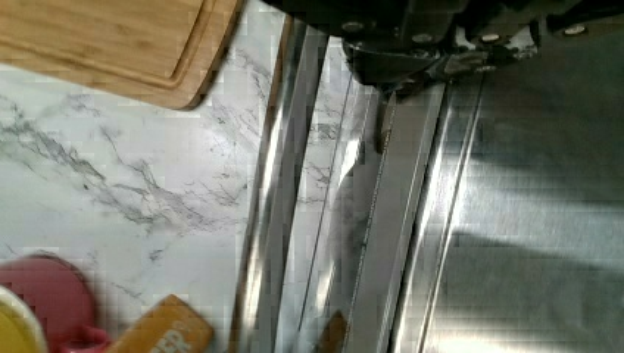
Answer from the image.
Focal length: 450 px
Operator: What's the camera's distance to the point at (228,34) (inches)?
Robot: 14.6 in.
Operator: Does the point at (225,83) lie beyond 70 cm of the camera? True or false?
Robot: False.
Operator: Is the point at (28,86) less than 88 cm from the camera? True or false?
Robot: True.
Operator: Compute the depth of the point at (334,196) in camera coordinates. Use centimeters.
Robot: 38.1 cm.
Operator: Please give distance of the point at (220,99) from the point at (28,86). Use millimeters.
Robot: 165 mm.
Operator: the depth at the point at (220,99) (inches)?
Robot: 15.1 in.
